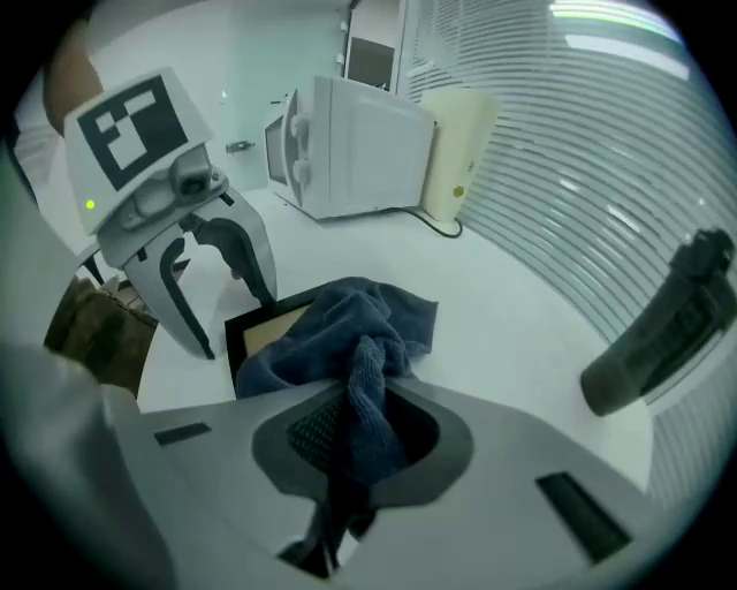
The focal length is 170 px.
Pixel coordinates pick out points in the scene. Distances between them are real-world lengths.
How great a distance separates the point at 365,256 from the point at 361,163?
17.8cm

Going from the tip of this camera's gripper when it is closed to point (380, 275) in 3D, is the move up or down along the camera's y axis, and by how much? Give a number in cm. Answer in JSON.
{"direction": "up", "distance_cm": 7.4}

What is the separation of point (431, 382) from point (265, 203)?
561mm

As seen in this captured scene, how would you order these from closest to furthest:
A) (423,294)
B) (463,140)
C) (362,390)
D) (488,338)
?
(362,390)
(488,338)
(423,294)
(463,140)

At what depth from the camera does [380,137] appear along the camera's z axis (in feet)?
0.832

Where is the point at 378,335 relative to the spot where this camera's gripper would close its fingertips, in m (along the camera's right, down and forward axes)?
(0.013, -0.023, 0.008)

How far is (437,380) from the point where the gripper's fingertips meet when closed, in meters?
0.070

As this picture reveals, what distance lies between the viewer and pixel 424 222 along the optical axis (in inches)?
14.03

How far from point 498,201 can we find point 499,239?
9.0 cm

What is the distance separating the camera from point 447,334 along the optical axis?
16.5 centimetres

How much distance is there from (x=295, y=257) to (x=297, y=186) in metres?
0.158

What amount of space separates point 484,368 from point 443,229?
1.078 feet

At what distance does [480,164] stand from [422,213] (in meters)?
0.194

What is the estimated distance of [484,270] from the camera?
0.881ft

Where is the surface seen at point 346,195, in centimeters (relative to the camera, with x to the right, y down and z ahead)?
(-4.3, -17.9, 29.7)

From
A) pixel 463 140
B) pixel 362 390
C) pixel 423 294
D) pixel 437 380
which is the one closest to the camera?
pixel 362 390

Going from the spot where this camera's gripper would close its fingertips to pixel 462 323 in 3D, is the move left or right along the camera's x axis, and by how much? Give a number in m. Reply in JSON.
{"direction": "right", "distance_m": 0.110}

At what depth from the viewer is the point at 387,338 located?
0.115m

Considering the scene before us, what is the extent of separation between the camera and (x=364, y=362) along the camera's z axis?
0.308 feet

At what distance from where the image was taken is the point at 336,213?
0.313 meters

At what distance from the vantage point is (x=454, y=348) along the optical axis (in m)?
0.153

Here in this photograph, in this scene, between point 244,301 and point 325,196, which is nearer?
point 244,301

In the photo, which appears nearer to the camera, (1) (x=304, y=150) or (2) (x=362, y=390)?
(2) (x=362, y=390)

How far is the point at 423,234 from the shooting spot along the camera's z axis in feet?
1.106

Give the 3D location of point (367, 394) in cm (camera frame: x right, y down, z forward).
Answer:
(-0.1, 5.6, 8.6)

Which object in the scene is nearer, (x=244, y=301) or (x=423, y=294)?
(x=244, y=301)

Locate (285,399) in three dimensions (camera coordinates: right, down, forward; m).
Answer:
(-0.040, 0.051, 0.070)
